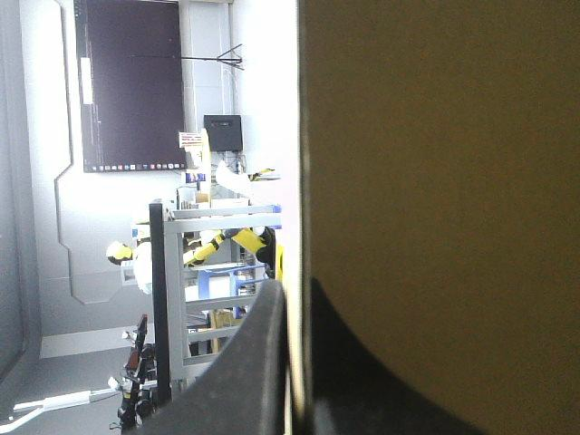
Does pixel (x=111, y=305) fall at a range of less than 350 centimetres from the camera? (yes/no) No
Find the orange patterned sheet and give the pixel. Not in frame
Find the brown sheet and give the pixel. (x=436, y=182)
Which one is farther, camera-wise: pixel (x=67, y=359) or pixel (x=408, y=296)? Pixel (x=67, y=359)
